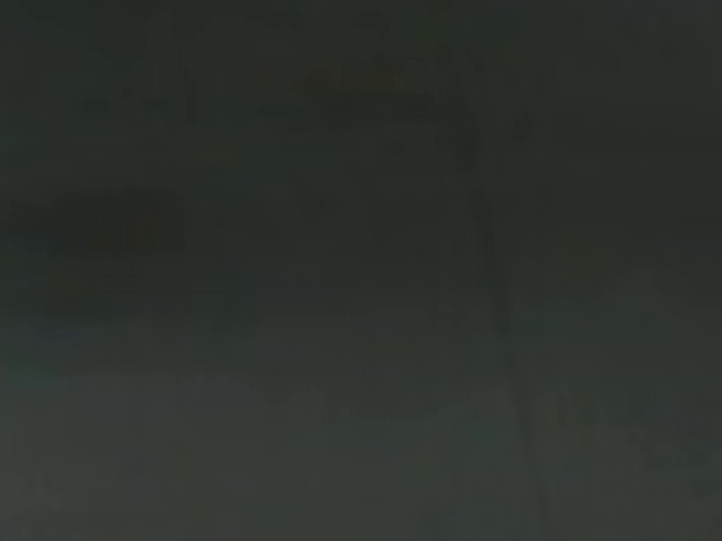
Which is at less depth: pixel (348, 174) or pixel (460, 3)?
pixel (348, 174)

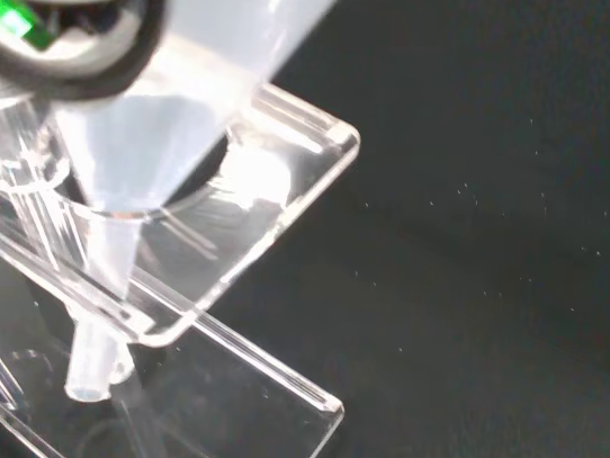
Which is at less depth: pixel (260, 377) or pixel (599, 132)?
pixel (260, 377)

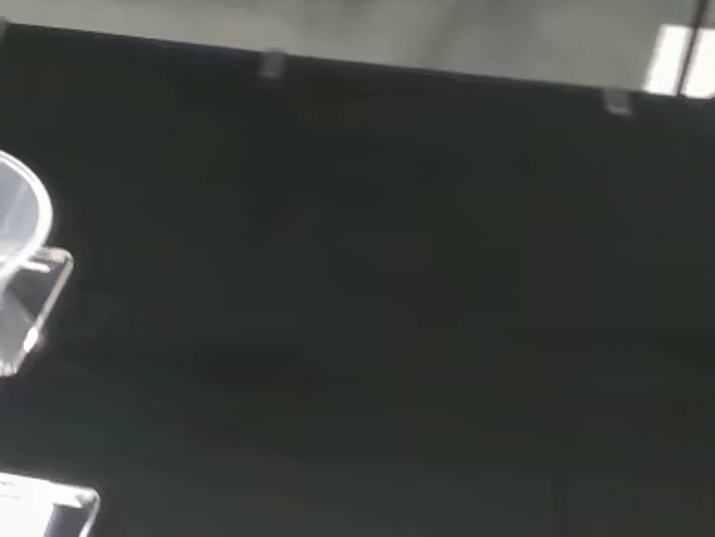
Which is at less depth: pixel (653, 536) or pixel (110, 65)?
pixel (653, 536)

